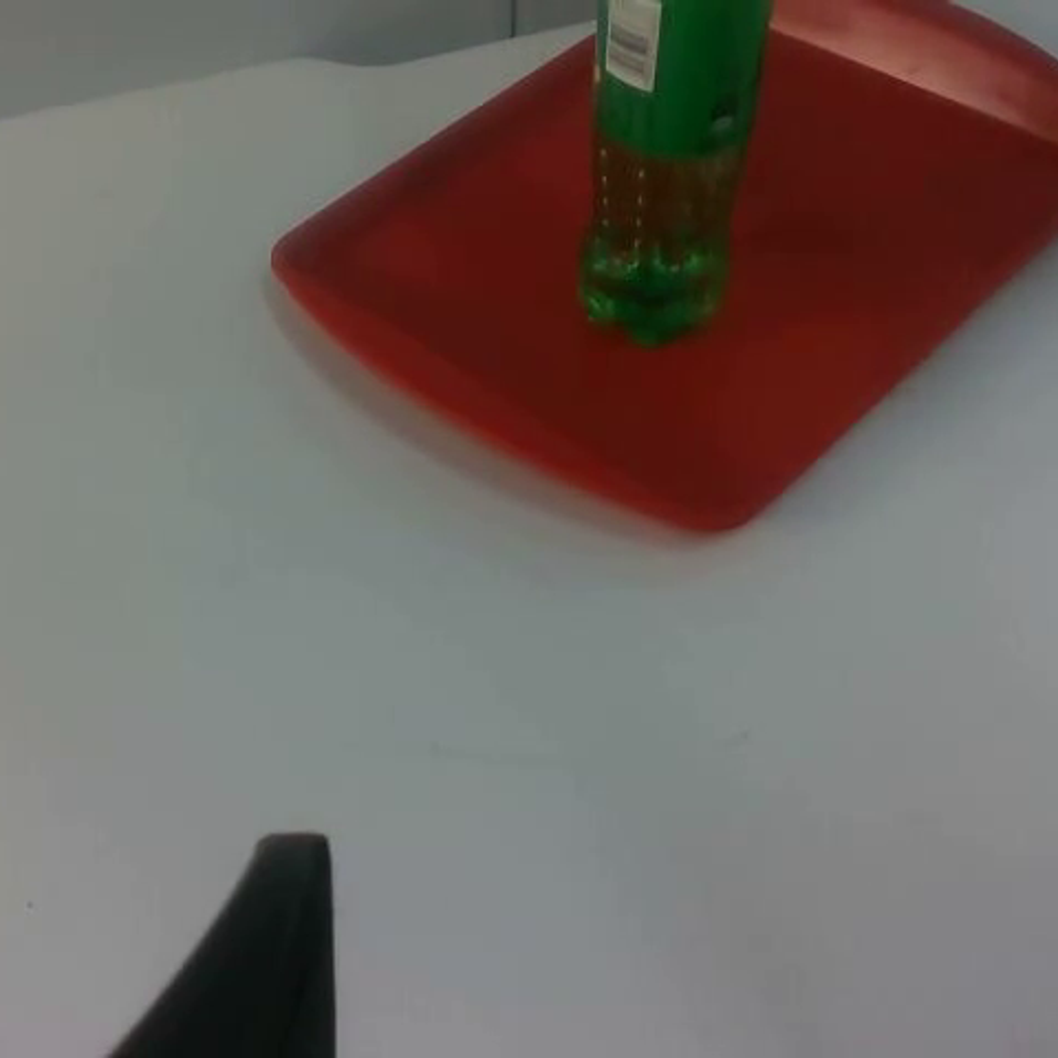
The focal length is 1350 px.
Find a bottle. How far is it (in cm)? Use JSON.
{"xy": [679, 60], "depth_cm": 47.5}
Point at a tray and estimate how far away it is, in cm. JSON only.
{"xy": [904, 170], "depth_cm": 65.3}
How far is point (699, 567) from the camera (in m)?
0.505
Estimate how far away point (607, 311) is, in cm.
58.2
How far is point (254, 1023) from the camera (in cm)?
8.3
